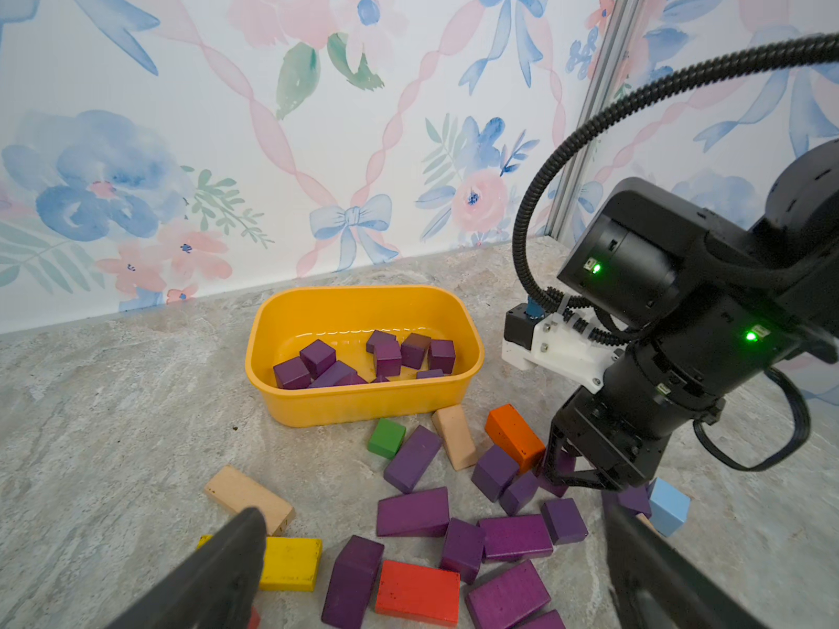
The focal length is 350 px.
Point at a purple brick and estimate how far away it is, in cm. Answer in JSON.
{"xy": [414, 457], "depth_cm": 33.9}
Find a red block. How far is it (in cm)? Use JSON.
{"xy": [418, 593], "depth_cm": 25.8}
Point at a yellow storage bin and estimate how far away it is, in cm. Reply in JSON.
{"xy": [337, 315], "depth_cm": 45.8}
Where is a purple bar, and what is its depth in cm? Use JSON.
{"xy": [515, 535], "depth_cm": 29.7}
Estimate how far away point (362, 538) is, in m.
0.29
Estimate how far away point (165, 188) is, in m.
0.44
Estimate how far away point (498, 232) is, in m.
0.79
